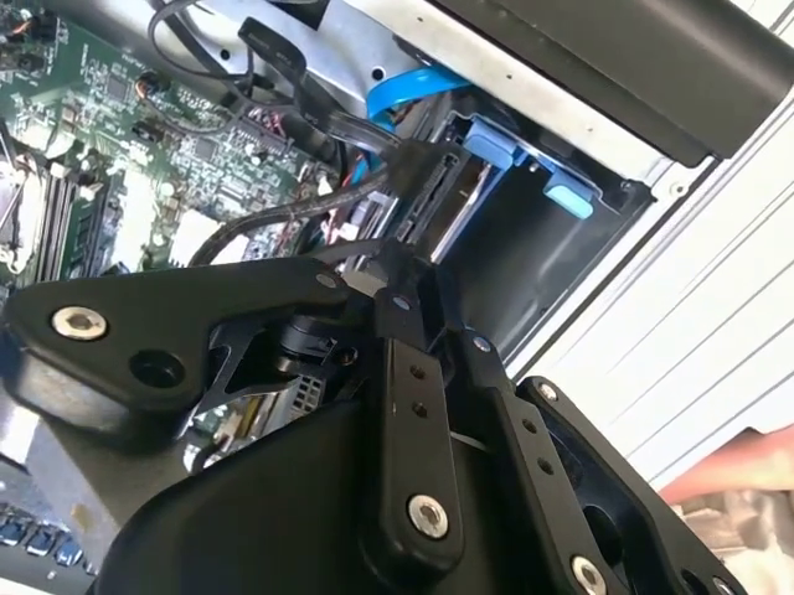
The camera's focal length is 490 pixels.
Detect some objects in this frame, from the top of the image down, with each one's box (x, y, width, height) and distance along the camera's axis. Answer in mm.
1. black cable: [239, 17, 162, 143], 133 mm
2. green circuit board: [0, 20, 335, 258], 318 mm
3. blue flat cable: [366, 66, 103, 65], 145 mm
4. black cable: [136, 83, 112, 53], 297 mm
5. blue plastic latch: [463, 118, 54, 52], 152 mm
6. black cable: [335, 140, 15, 48], 282 mm
7. blue plastic latch: [543, 170, 53, 49], 156 mm
8. black cable: [290, 213, 39, 44], 283 mm

